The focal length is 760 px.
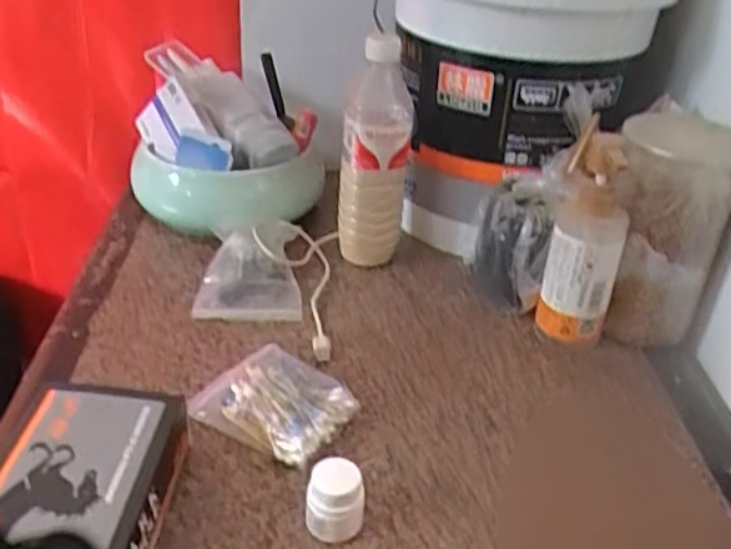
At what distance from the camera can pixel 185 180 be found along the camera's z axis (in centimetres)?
78.8

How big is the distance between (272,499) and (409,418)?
0.126m

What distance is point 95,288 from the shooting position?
72.2cm

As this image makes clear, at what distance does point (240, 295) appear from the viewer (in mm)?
704

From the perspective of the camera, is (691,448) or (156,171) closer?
(691,448)

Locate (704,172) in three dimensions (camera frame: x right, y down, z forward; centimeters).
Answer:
(26.8, -8.0, 60.3)

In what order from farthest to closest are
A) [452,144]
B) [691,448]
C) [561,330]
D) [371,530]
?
[452,144] → [561,330] → [691,448] → [371,530]

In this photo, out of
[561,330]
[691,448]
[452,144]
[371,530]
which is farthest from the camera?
[452,144]

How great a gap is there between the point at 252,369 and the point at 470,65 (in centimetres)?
34.7

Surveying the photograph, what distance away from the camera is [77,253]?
112.8 centimetres

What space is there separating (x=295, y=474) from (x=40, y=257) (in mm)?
765

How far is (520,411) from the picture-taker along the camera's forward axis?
2.007 feet

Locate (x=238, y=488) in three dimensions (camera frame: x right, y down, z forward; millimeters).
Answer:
(-87, 148, 527)

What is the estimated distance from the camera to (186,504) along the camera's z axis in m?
0.514

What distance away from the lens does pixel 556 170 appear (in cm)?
70.5

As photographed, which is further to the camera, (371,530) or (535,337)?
(535,337)

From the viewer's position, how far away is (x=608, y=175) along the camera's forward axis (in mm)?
597

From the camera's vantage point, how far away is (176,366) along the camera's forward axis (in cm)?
63.3

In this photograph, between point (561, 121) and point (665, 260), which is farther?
point (561, 121)

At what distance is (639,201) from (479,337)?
18.3cm

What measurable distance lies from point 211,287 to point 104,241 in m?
0.163

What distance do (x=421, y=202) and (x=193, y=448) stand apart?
1.171 feet

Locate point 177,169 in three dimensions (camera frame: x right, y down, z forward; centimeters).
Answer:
(-19.1, -10.7, 77.7)
